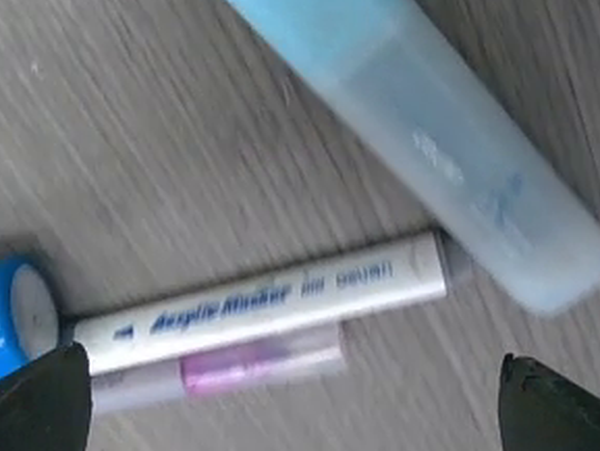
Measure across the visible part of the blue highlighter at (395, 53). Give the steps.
Physical size ≈ 2.3 cm
Endpoints: (334, 109), (431, 21)
Size in pixels = √((431 - 334)² + (109 - 21)²) = 131 px
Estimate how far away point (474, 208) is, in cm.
15.8
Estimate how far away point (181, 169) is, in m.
0.171
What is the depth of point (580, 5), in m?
0.151
